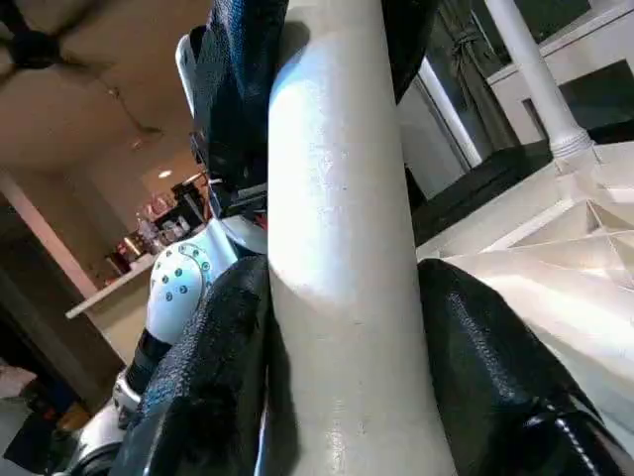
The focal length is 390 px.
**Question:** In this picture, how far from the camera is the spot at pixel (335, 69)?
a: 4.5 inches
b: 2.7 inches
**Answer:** a: 4.5 inches

